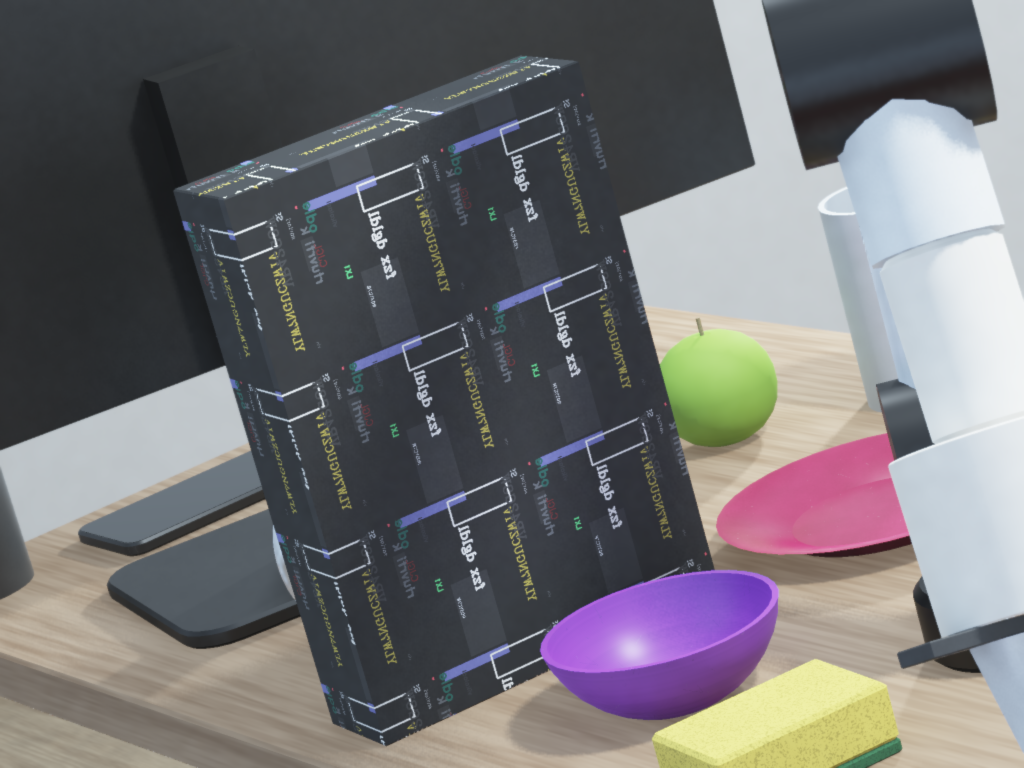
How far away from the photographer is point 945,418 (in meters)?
1.392

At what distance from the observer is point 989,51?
14.837ft

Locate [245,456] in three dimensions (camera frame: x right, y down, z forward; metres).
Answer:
(-0.157, 0.043, 2.389)

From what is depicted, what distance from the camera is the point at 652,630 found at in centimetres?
189.0

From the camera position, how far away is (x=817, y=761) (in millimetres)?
1703

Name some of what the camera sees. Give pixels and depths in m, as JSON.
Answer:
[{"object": "phone", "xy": [177, 509], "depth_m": 2.322}]

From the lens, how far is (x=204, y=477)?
93.31 inches

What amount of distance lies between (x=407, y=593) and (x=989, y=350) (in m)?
0.555

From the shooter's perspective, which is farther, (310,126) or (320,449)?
(310,126)

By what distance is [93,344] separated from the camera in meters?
2.122

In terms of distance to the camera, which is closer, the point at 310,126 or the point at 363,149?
the point at 363,149

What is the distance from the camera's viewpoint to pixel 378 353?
186.5 centimetres

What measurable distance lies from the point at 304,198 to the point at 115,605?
0.442 m

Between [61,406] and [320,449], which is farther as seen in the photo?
[61,406]

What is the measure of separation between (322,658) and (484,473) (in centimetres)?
11.8

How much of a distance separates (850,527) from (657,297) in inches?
101.05

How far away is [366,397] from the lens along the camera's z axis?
1865 millimetres

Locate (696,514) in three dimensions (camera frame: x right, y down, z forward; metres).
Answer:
(0.089, 0.063, 1.960)
